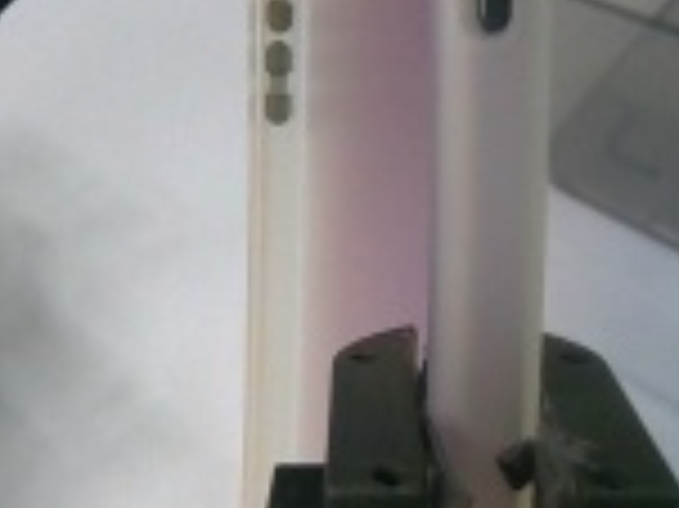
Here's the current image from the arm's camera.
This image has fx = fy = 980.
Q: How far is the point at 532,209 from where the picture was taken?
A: 0.082 meters
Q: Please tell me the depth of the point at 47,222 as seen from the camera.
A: 0.408 meters
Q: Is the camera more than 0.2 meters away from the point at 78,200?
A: yes
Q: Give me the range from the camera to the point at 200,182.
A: 0.384 meters
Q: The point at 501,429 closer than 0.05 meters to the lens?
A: no
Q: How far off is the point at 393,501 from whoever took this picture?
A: 0.076 meters
